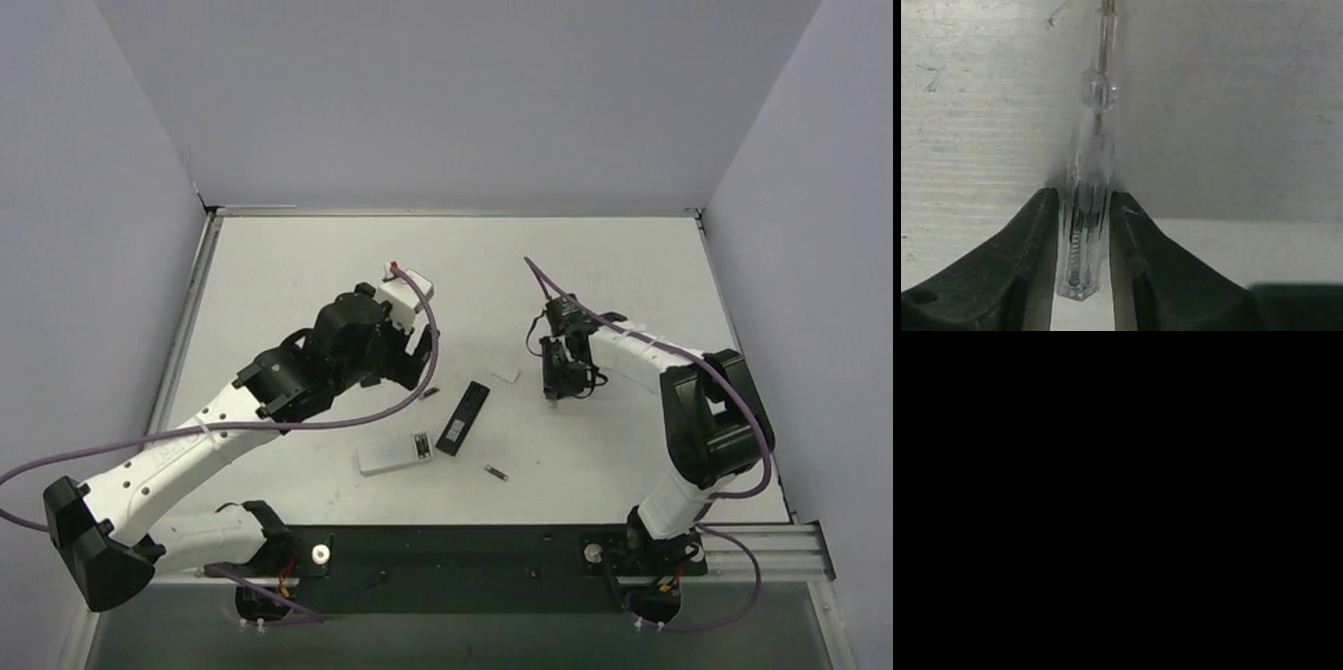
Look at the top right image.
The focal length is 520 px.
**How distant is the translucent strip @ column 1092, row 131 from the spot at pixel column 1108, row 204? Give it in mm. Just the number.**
25

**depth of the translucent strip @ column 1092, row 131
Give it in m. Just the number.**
0.14

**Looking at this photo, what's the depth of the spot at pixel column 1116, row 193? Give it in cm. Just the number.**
14

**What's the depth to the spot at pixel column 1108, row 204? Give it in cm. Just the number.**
15

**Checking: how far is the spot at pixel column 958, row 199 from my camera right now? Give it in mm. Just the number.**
152

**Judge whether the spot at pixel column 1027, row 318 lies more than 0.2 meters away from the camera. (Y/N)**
N.

